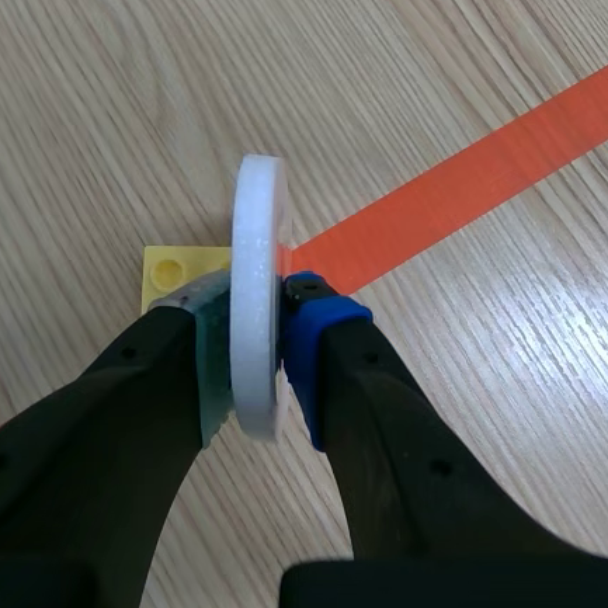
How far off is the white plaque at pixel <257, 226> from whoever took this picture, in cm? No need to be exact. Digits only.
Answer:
10
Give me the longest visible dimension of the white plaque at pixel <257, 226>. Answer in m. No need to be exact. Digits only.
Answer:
0.05
